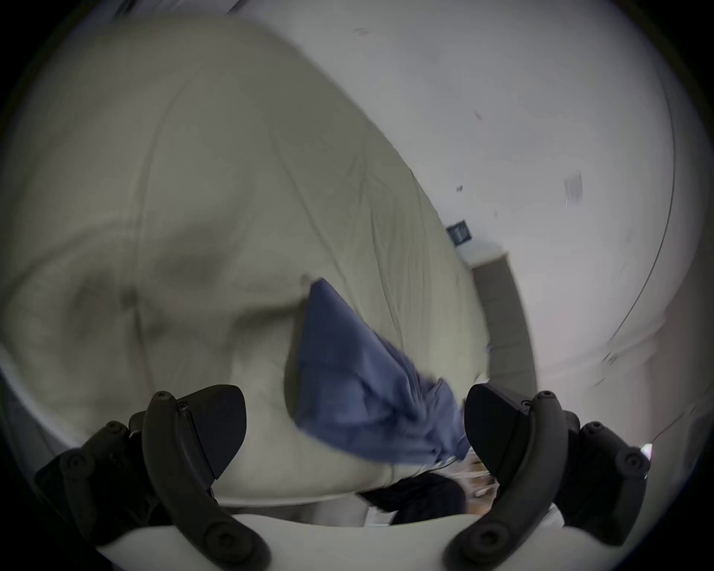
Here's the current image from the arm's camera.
- the spot at (506, 310) camera depth: 103.9 centimetres
- d(the spot at (531, 343), the spot at (185, 358)): 129.9 centimetres
- straight-line distance the spot at (255, 417) to the spot at (415, 141): 118.1 centimetres
- d(the spot at (272, 273), the spot at (396, 137)): 105.9 centimetres
- distance from camera to the spot at (185, 358): 9.7 centimetres
- farthest of the spot at (255, 417) and the spot at (415, 141): the spot at (415, 141)
- depth order the spot at (272, 273) vs the spot at (396, 137) - farther: the spot at (396, 137)
- depth of the spot at (531, 343): 84.8 centimetres
